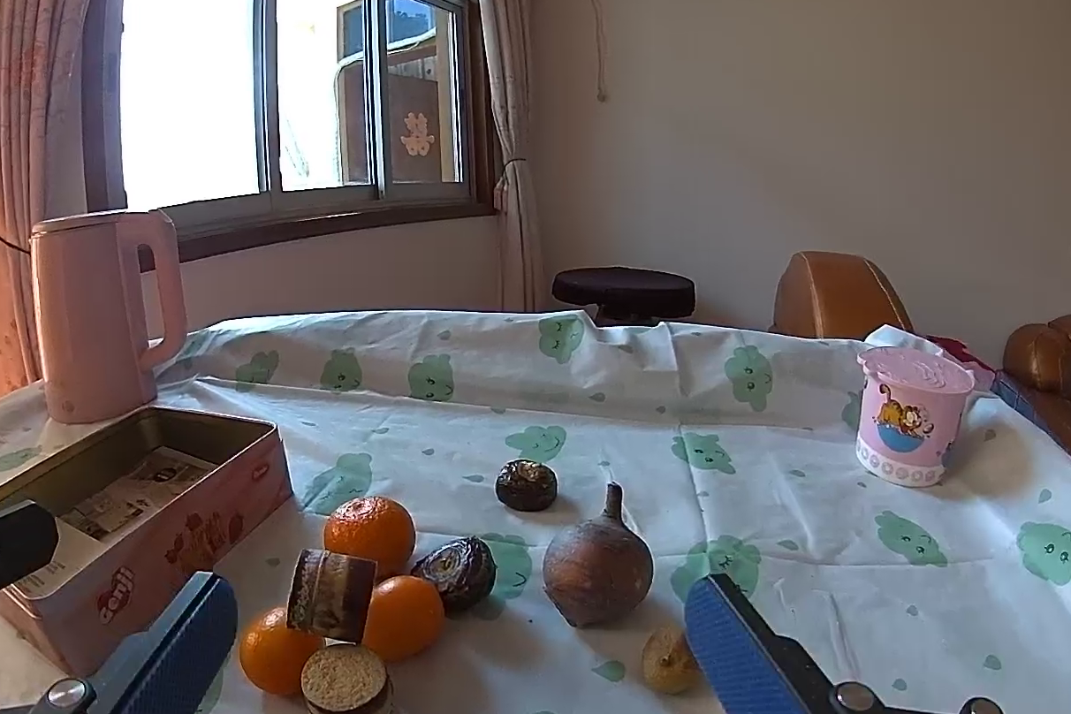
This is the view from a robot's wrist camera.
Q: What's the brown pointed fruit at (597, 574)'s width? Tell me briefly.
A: Looks like 1.8 inches.
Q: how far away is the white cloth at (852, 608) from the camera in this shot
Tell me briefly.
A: Roughly 8.3 inches from the viewpoint.
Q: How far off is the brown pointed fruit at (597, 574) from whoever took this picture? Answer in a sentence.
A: I'd estimate 8.4 inches.
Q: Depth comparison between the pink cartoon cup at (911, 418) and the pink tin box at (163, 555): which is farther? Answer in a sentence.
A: The pink cartoon cup is further.
